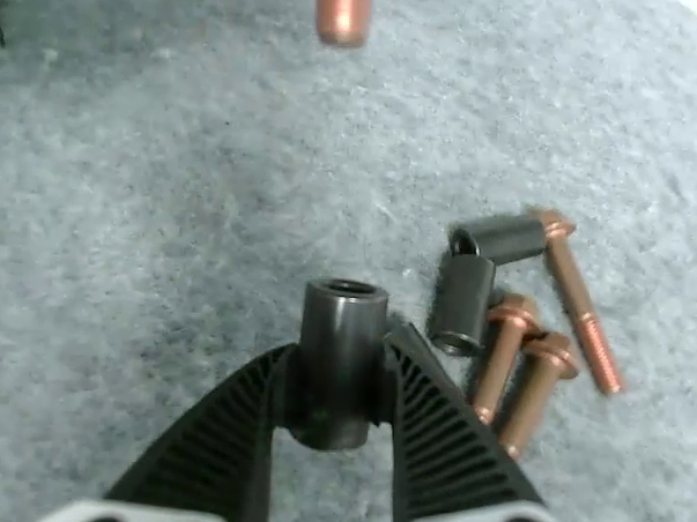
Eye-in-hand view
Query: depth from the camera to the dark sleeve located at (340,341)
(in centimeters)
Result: 11.4cm
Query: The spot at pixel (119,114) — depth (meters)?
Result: 0.208m
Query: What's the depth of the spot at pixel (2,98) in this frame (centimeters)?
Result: 20.2cm
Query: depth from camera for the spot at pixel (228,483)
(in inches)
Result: 3.3in
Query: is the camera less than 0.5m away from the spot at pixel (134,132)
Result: Yes
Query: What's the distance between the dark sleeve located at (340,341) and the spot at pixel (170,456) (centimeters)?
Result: 4.1cm
